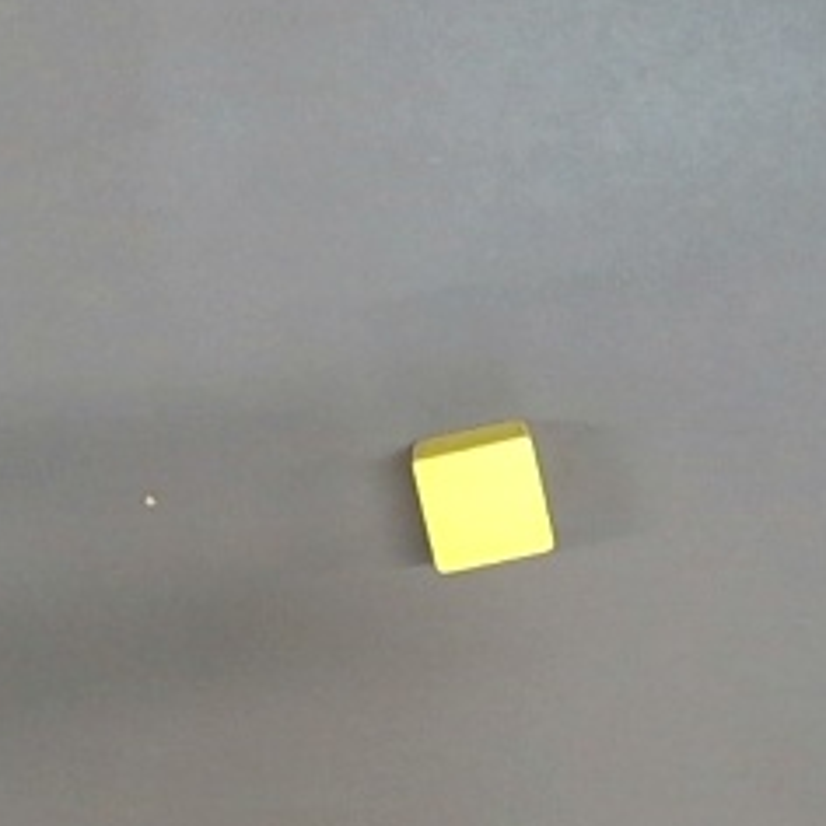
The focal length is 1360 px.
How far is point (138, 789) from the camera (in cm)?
62.9
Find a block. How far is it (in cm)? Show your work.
Pixel: (481, 505)
Edge pixels: (466, 428), (498, 565)
Size in the image = sqrt((498 - 466)**2 + (565 - 428)**2) = 141 px
Physical size ~ 5.8 cm
Depth = focal length * physical size / size in the image = 1360 * 5.8 / 141 = 55.9 cm
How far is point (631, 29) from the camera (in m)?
0.569
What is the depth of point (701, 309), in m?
0.586
